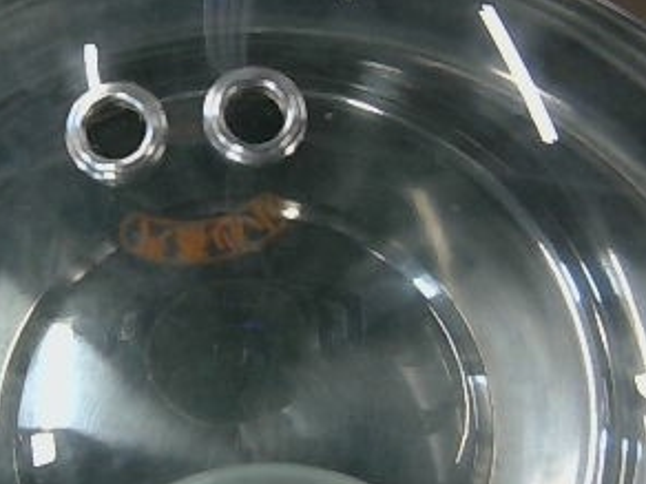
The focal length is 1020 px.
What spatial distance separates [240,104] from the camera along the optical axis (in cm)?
19.9

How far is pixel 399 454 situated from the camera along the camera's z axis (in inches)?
10.31

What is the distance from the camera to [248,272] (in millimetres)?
273

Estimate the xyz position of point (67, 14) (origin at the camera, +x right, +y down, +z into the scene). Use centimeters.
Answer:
(-4.5, -4.0, 17.7)

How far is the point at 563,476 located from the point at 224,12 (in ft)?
0.465

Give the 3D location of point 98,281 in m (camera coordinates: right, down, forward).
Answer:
(-0.059, 0.011, 0.266)

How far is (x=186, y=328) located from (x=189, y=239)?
0.095 ft

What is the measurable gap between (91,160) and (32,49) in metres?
0.023

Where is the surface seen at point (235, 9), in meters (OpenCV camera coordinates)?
(-0.016, -0.042, 0.184)

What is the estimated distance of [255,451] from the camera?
0.279 metres

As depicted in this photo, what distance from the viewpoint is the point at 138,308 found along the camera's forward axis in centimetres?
27.2

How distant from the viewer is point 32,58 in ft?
0.592

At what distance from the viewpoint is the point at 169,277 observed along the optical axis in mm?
269

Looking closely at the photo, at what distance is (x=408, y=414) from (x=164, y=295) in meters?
0.071

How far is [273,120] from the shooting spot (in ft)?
0.660

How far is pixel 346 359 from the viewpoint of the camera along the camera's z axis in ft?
0.909

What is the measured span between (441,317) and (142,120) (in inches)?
4.35
